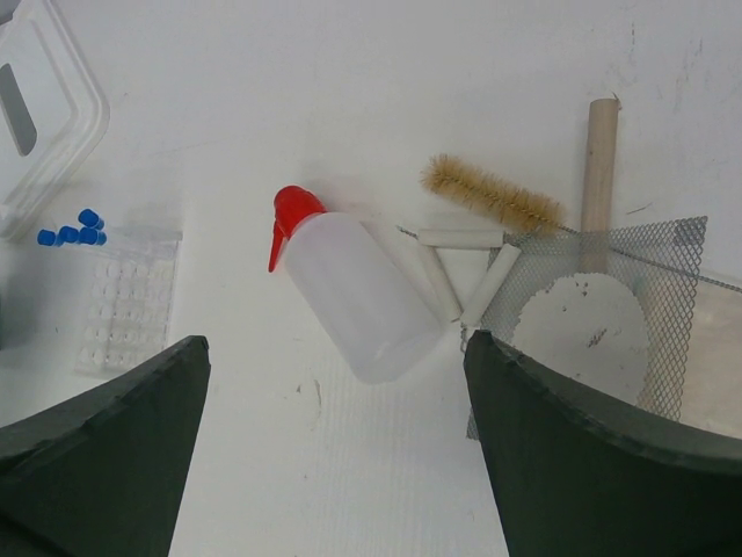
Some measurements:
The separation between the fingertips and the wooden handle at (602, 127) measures 21 cm.
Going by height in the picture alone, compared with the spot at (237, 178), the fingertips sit lower.
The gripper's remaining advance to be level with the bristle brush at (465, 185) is 17 cm.
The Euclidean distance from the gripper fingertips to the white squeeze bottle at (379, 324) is 14 cm.
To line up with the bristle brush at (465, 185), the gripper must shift right.
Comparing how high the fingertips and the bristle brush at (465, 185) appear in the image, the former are lower.
